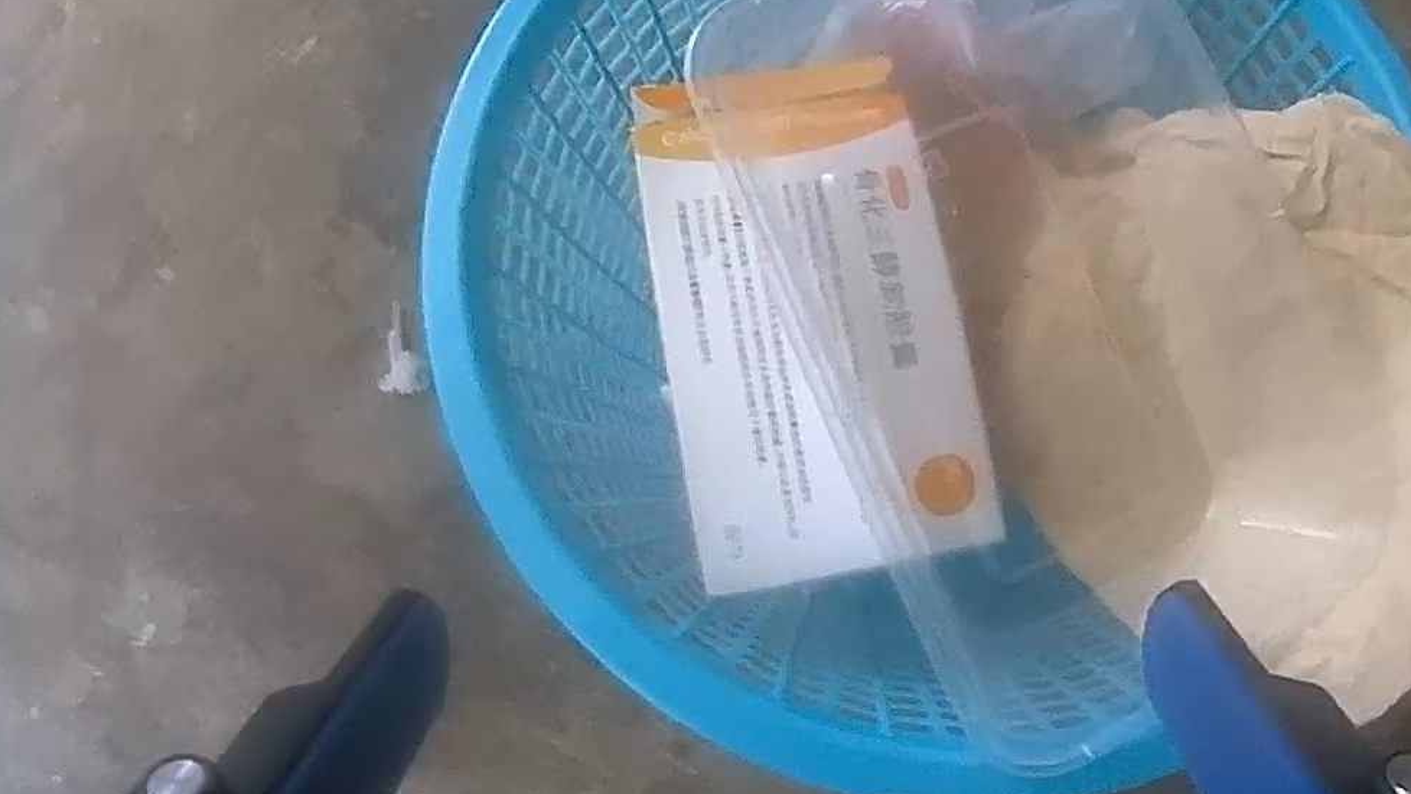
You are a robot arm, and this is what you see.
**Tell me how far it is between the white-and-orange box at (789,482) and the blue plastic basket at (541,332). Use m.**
0.068 metres

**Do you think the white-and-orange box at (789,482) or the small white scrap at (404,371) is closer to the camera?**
the white-and-orange box

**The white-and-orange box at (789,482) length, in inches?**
4.9 inches

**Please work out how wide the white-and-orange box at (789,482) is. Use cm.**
7.0 centimetres

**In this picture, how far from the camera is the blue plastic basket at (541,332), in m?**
0.202 metres

